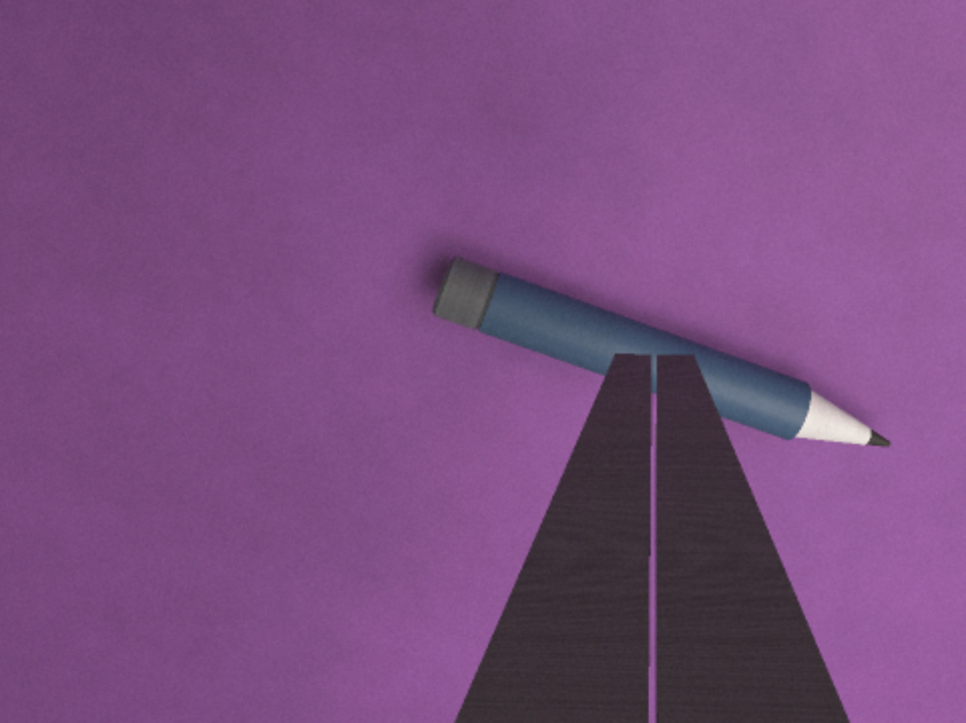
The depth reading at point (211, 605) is 11.1 in.
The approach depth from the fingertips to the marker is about 1.5 in.
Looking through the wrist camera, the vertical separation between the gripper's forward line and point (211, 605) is 4.4 in down.
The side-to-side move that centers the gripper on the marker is 0.4 in to the left.
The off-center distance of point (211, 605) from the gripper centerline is 4.9 in to the left.
